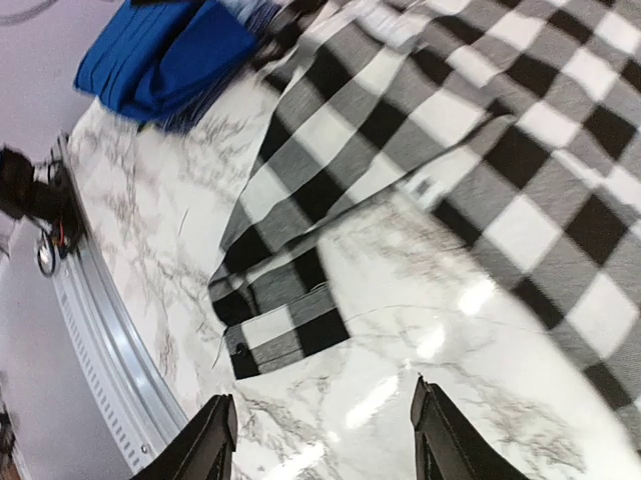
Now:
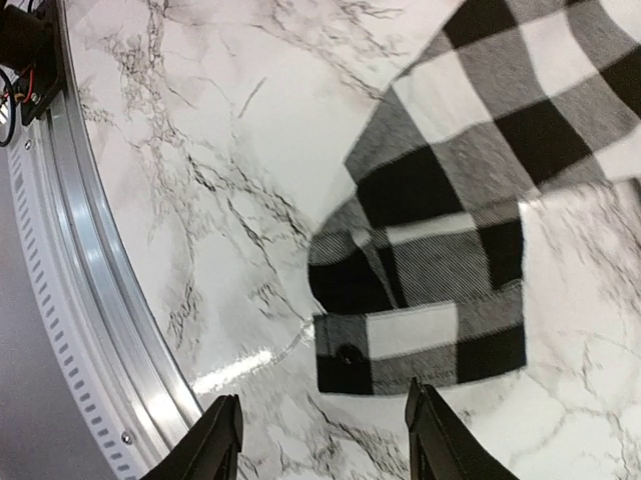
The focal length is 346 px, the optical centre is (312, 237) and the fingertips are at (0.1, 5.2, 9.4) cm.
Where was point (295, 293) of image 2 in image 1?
[215, 323]
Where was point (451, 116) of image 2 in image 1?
[267, 203]
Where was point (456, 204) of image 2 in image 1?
[267, 251]
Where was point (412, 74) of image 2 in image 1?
[247, 187]
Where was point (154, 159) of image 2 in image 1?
[141, 268]
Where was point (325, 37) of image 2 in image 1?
[212, 177]
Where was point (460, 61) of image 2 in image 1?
[268, 169]
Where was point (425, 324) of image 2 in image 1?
[272, 321]
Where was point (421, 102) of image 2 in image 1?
[251, 202]
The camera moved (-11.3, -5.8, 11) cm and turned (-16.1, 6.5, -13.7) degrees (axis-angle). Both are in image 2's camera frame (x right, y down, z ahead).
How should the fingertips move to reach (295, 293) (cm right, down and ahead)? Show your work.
Same point in image 1: (215, 323)
Lens distortion: too large to triangulate
Estimated depth ≈ 16.9 cm
Right of the camera = (x − centre x) × depth / focal length = (295 − 312) × 16.9 / 346 = -0.8 cm
Down from the camera = (y − centre y) × depth / focal length = (293 − 237) × 16.9 / 346 = 2.7 cm
Offset = (right, down, depth) − fingertips = (-0.8, 2.7, 16.9) − (0.1, 5.2, 9.4) = (-0.9, -2.5, 7.5) cm
Would the fingertips close on that exact spot? no
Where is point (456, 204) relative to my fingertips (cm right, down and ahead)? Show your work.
Same point in image 1: (267, 251)
Lens distortion: small
Without the rotation = (267, 251) rotated by (16.1, -6.5, 13.7) degrees = (234, 135)
Disparity in x = 234 − 456 = -222 px
Pixels from centre = 234 − 312 = -78 px
Depth = (focal length × move right − pixels from centre × move ahead) / disparity = (346 × (-11.3) − (-78) × 11) / (-222) = (-3909.8 − (-858)) / (-222) = -3051.8 / (-222) = 13.7 cm
Right of the camera ≈ 6.1 cm
Down from the camera ≈ -1.4 cm
Offset = (right, down, depth) − fingertips = (6.1, -1.4, 13.7) − (0.1, 5.2, 9.4) = (6.0, -6.6, 4.3) cm
Would the fingertips close on that exact spot? no
